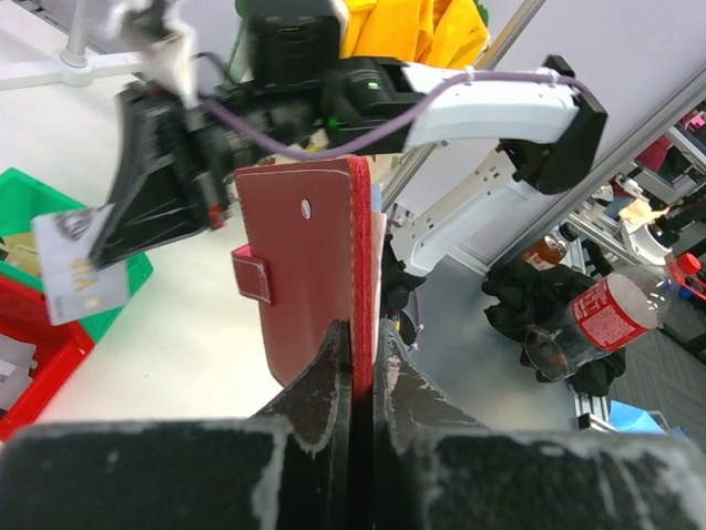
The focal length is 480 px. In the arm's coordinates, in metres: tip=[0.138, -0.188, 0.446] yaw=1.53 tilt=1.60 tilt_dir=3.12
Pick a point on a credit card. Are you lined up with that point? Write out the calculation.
Credit card: pixel (79, 277)
Going straight down, the gripper lands: below the image
Gap right in the image ≈ -0.117 m
Gap up in the image ≈ 0.131 m
Image right, in the arm's axes = (cos(yaw), sin(yaw)) = (cos(1.53), sin(1.53)) = (0.041, 0.999)
Image up, in the arm's axes = (-sin(yaw), cos(yaw)) = (-0.999, 0.041)
Move = gap right × image right + gap up × image up = -0.117 × (0.041, 0.999) + 0.131 × (-0.999, 0.041) = (-0.136, -0.112) m
New position = tip + move = (0.138, -0.188) + (-0.136, -0.112) = (0.002, -0.300) m
Distance to move = √((-0.136)² + (-0.112)²) = 0.176 m
Lined up (within 0.02 m)? 0.176 ≥ 0.02, so no
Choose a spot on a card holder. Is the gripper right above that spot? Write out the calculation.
Card holder: pixel (308, 264)
Going straight down, the gripper lands: below the image
Gap right in the image ≈ -0.019 m
Gap up in the image ≈ 0.018 m
Image right, in the arm's axes = (cos(yaw), sin(yaw)) = (cos(1.53), sin(1.53)) = (0.041, 0.999)
Image up, in the arm's axes = (-sin(yaw), cos(yaw)) = (-0.999, 0.041)
Move = gap right × image right + gap up × image up = -0.019 × (0.041, 0.999) + 0.018 × (-0.999, 0.041) = (-0.019, -0.018) m
New position = tip + move = (0.138, -0.188) + (-0.019, -0.018) = (0.119, -0.206) m
Distance to move = √((-0.019)² + (-0.018)²) = 0.026 m
Lined up (within 0.02 m)? 0.026 ≥ 0.02, so no
